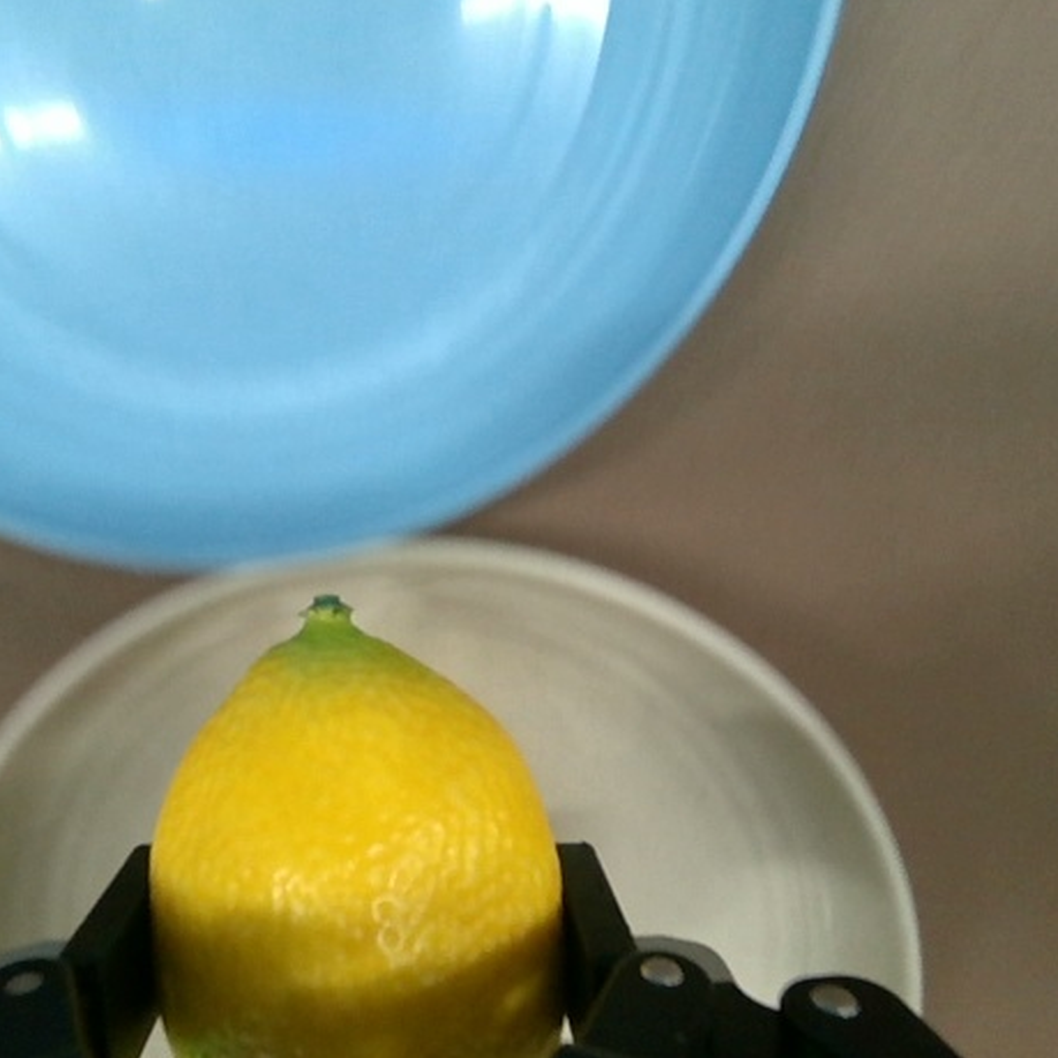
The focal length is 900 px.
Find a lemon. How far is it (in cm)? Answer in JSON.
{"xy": [356, 881], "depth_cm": 11.2}
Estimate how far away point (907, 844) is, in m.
0.19
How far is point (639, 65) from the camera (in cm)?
15.3
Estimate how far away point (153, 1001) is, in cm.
13.9
